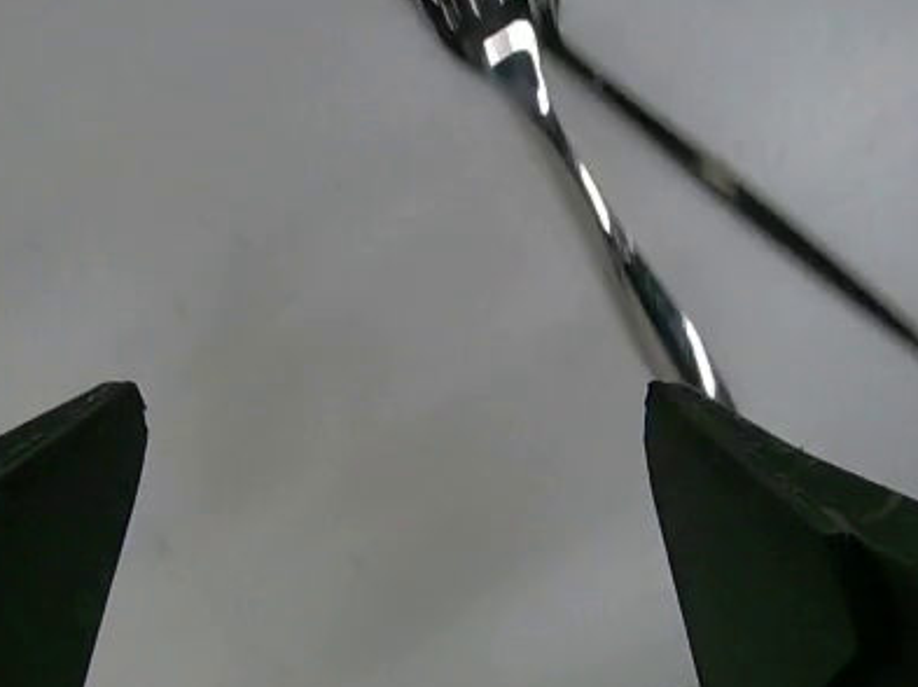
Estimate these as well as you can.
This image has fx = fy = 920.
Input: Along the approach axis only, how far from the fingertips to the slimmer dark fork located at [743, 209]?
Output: 9.5 centimeters
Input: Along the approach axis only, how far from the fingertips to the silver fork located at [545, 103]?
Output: 11.1 centimeters
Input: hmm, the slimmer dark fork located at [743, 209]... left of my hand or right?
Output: Right
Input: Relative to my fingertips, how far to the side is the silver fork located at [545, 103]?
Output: 3.9 centimeters right
